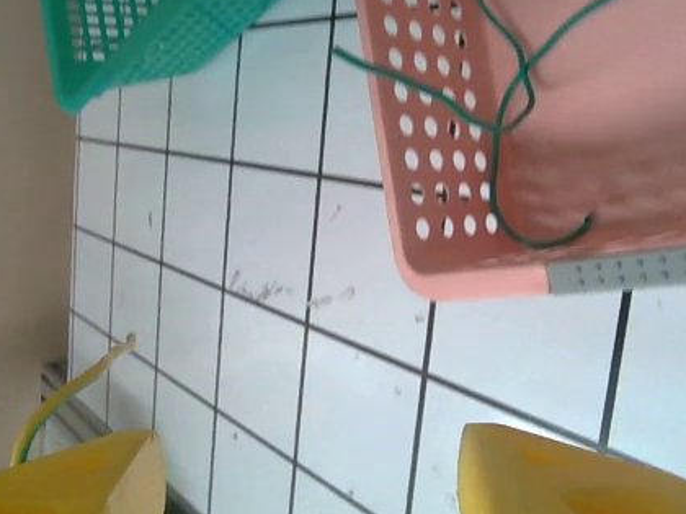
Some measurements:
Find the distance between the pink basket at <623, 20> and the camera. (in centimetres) 27.3 centimetres
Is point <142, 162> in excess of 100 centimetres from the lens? no
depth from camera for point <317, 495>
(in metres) 0.441 metres
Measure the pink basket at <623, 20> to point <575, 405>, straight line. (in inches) 6.7 inches
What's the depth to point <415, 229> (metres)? 0.269 metres
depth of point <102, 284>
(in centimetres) 66.8 centimetres
